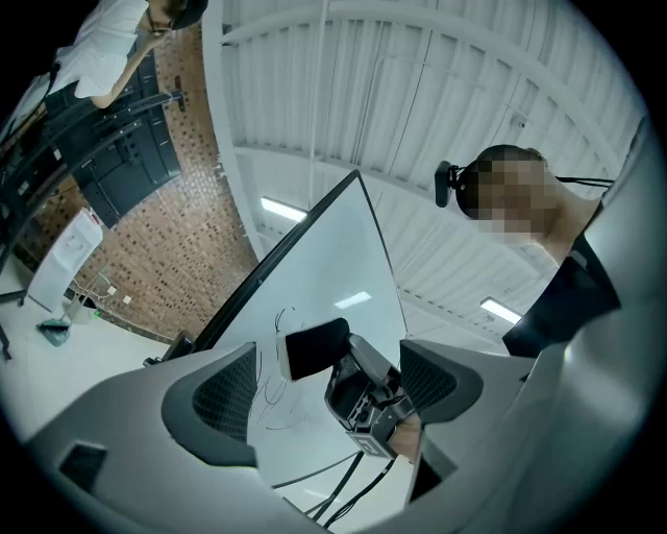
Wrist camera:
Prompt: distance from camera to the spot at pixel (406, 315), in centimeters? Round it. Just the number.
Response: 309

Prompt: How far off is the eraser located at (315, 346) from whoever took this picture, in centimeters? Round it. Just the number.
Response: 16

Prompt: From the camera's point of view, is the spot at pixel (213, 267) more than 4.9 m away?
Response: nope

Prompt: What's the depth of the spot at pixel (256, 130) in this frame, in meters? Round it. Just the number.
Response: 1.61

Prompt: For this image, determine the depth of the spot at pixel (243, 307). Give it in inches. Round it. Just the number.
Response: 8

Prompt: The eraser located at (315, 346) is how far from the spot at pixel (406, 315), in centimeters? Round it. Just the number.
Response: 352

